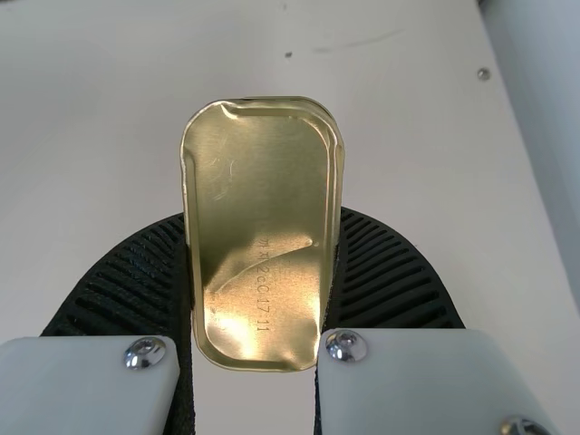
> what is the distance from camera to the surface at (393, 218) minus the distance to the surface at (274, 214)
0.241 m
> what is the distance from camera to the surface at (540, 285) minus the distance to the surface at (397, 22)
-0.056 m
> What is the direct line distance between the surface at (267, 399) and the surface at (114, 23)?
0.386 m
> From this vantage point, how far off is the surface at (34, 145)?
0.319 m
